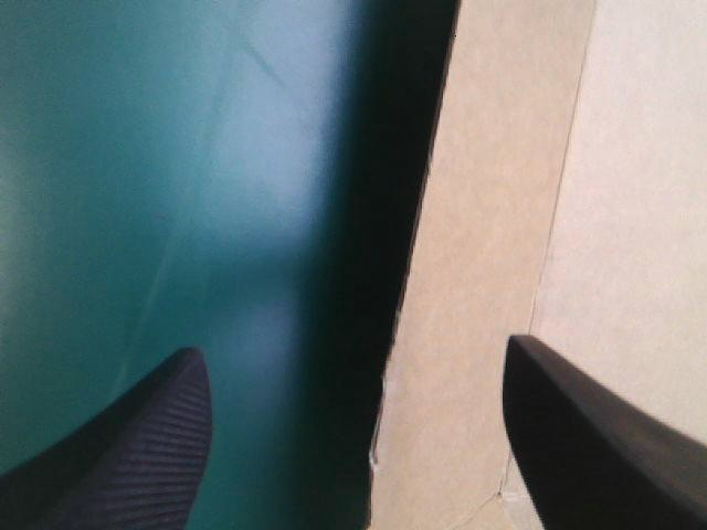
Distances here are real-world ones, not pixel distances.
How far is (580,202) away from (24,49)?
0.21 meters

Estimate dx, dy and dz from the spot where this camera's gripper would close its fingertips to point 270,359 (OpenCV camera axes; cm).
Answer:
(-3.0, 1.2, 7.6)

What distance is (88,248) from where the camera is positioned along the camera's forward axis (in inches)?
6.82

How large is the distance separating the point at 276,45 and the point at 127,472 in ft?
0.47

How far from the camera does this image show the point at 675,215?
0.806 ft

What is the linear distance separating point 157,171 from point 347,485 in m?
0.14

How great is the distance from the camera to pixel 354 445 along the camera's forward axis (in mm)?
210

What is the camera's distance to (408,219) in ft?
0.68

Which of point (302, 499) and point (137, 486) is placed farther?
point (302, 499)

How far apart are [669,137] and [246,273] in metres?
0.19

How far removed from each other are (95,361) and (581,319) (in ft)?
0.63

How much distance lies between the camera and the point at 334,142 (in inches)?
7.66

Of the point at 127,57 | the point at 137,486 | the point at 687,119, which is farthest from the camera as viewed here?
the point at 687,119

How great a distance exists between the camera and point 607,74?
226 mm

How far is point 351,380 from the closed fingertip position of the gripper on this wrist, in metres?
0.09

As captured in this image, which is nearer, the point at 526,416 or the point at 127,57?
the point at 526,416

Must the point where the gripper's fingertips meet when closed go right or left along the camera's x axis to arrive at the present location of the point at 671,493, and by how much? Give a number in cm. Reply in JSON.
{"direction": "right", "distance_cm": 3.5}

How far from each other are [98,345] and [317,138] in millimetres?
99

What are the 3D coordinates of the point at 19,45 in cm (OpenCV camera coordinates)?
(-9.7, -5.7, 16.2)

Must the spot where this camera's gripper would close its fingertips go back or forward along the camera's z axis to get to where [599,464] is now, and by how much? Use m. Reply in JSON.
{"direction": "back", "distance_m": 0.041}

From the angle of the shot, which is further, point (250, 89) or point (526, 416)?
point (250, 89)

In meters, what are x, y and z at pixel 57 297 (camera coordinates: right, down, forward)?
(-0.091, 0.019, 0.172)

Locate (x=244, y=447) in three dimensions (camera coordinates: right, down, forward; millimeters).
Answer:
(-37, 75, 196)

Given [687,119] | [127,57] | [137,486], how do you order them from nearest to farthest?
[137,486] → [127,57] → [687,119]

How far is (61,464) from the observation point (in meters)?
0.07

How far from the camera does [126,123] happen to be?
0.17 m

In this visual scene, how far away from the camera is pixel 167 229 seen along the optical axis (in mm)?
180
